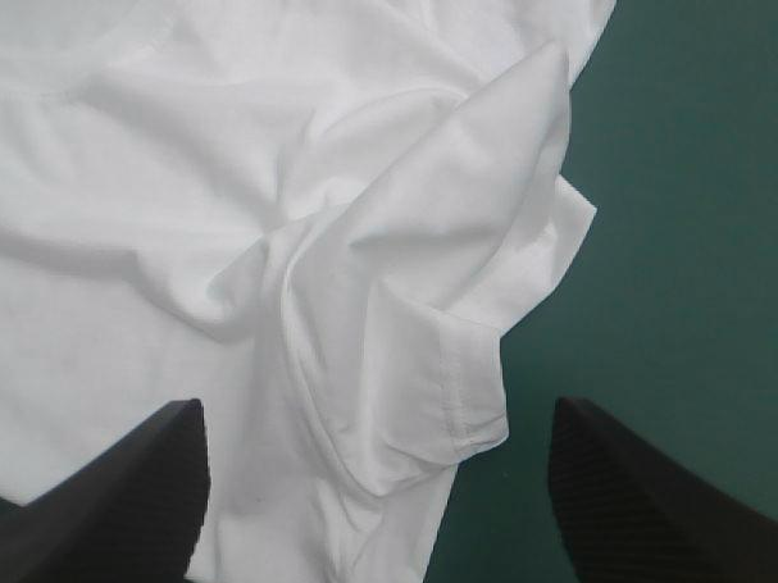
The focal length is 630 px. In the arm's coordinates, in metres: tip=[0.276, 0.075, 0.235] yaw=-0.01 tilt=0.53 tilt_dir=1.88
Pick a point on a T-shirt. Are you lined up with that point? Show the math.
T-shirt: at (341, 281)
Spot straight below the gripper: (426, 406)
Error right in the image ≈ -0.029 m
Error up in the image ≈ 0.045 m
Image right, in the arm's axes = (cos(yaw), sin(yaw)) = (cos(-0.01), sin(-0.01)) = (1.000, -0.010)
Image up, in the arm's axes = (-sin(yaw), cos(yaw)) = (0.010, 1.000)
Move = error right * image right + error up * image up = -0.029 * (1.000, -0.010) + 0.045 * (0.010, 1.000) = (-0.029, 0.045) m
Target = tip + move = (0.276, 0.075) + (-0.029, 0.045) = (0.247, 0.120) m
Length of the move = sqrt((-0.029)^2 + 0.045^2) = 0.054 m
Lined up (within 0.02 m)? 0.054 >= 0.02, so no
